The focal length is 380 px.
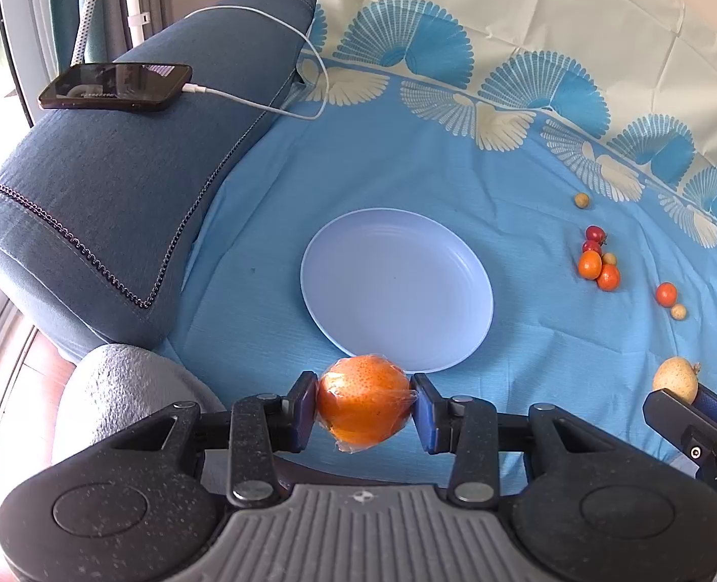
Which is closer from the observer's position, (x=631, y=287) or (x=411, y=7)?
(x=631, y=287)

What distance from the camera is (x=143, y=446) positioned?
2.98 inches

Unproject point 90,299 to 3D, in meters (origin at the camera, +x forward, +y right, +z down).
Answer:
(0.228, -0.199, 0.007)

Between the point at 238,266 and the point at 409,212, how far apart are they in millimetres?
199

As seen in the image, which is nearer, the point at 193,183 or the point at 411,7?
the point at 193,183

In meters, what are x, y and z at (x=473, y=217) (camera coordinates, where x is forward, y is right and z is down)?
(0.474, 0.150, -0.097)

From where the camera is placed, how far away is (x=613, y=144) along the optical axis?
591 millimetres

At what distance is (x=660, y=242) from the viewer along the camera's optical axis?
525 millimetres

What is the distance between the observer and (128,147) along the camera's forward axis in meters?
0.260

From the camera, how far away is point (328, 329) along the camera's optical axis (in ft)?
1.109

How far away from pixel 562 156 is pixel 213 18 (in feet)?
2.071

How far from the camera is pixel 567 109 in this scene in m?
0.591

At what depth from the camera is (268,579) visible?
0.131 feet

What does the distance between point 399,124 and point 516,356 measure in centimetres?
40.6

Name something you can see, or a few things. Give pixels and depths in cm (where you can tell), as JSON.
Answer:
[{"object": "white cable", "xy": [285, 25]}, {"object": "phone", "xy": [116, 87], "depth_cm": 26.3}, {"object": "pale blue plate", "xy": [397, 276], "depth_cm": 39.6}]

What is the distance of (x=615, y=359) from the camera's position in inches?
14.94

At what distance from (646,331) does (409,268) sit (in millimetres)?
355

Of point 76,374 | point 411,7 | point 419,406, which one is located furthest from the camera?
point 411,7
